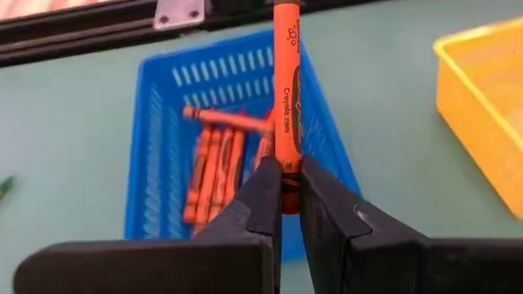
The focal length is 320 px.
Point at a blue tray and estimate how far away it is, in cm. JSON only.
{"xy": [216, 75], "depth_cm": 23.4}
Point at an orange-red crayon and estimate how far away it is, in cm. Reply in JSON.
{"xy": [205, 135], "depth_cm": 22.9}
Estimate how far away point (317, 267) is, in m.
0.078
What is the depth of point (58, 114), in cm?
28.1
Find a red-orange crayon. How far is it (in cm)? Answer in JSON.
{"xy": [236, 120], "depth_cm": 22.4}
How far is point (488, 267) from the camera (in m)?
0.036
